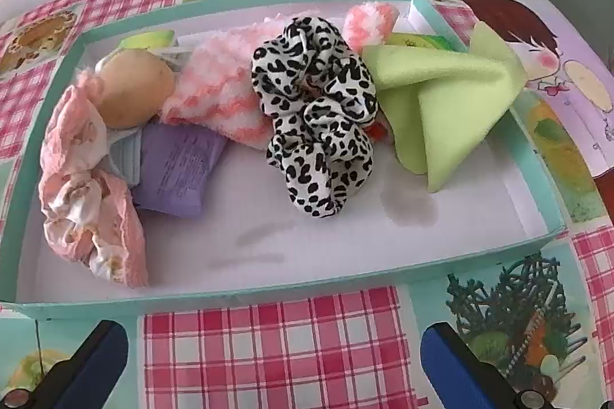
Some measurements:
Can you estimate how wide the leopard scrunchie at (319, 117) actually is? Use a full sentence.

Width-wise, the leopard scrunchie at (319, 117) comes in at 0.053 metres.

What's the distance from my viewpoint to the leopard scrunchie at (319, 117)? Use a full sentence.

Looking through the camera, the leopard scrunchie at (319, 117) is about 0.158 metres away.

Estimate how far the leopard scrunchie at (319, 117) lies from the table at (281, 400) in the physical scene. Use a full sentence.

Taking depth into account, the table at (281, 400) and the leopard scrunchie at (319, 117) are 0.129 metres apart.

